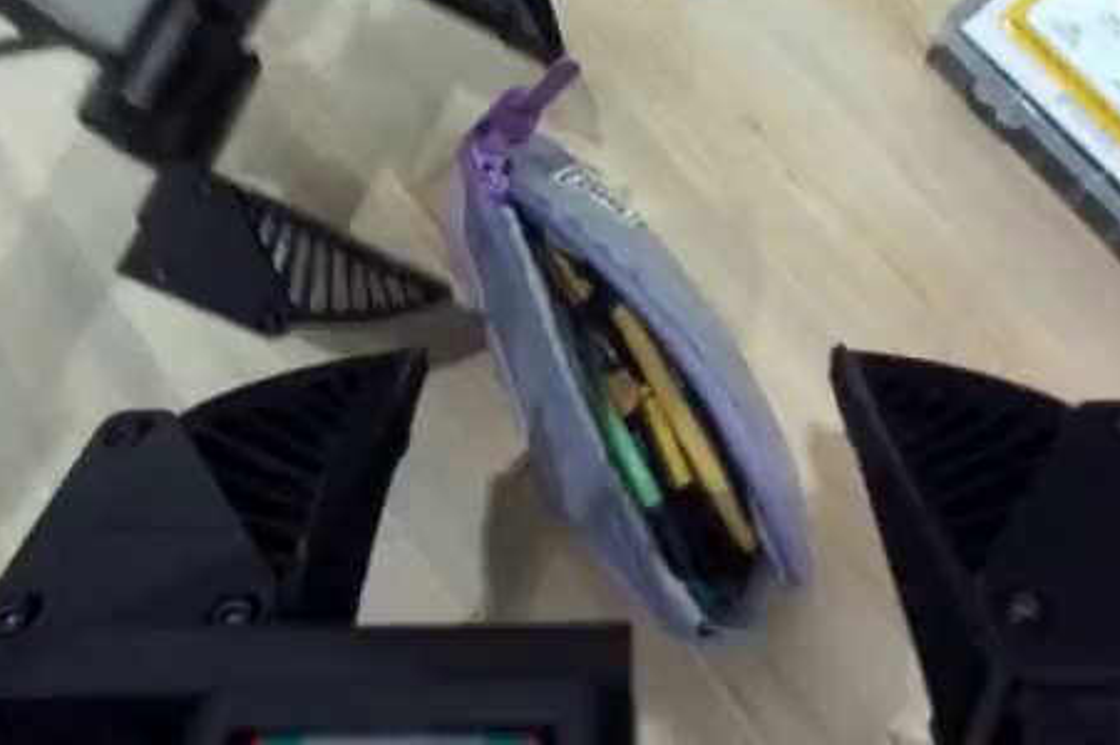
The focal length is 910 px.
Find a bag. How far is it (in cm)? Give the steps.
Location: (654, 438)
Edges: (475, 128), (752, 614)
Size in the image = √((752 − 475)² + (614 − 128)²) = 559 px
Real size ≈ 20.5 cm
Distance from the camera = focal length × real size ÷ size in the image = 910 × 20.5 ÷ 559 = 33.4 cm
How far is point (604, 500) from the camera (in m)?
0.344
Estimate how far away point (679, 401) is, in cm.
36.3
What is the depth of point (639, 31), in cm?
44.1
